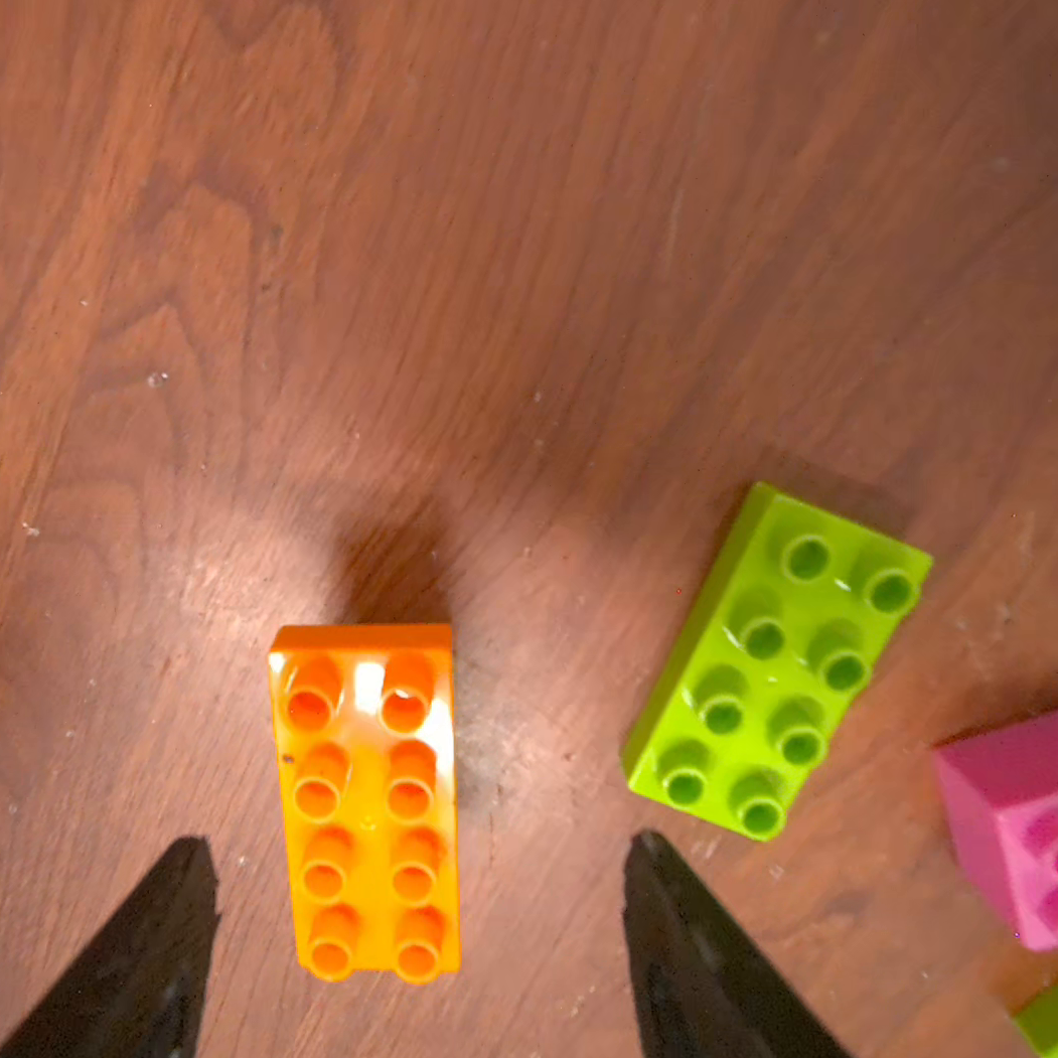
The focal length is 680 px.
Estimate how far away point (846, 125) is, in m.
0.12
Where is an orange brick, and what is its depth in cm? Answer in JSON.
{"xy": [367, 799], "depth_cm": 12.0}
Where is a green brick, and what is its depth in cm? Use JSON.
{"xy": [777, 663], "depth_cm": 13.0}
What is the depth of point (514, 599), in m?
0.14
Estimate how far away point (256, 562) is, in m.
0.14
